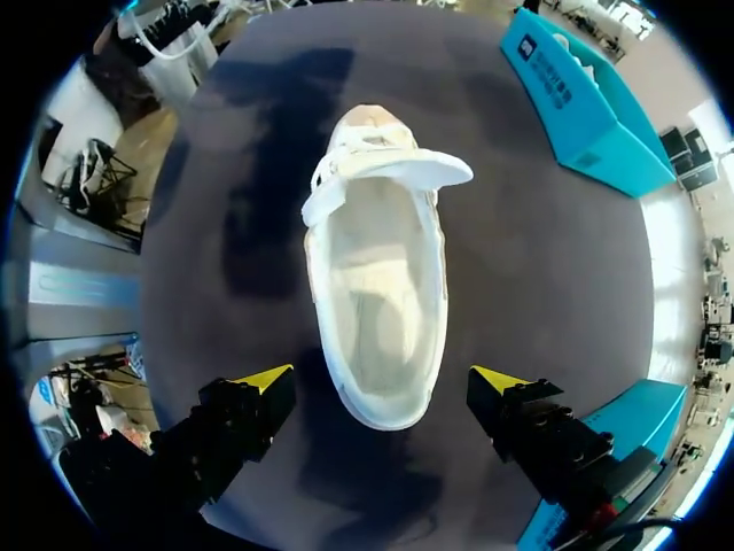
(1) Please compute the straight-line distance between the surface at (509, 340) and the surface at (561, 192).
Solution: about 23.3 cm
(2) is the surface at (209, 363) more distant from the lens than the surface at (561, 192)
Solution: no
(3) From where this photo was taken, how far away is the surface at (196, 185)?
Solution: about 23.5 cm
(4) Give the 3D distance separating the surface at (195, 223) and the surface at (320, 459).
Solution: about 32.6 cm
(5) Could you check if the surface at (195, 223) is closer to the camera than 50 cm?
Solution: yes
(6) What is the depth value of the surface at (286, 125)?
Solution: about 25.0 cm
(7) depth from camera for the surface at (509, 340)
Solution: about 24.4 cm
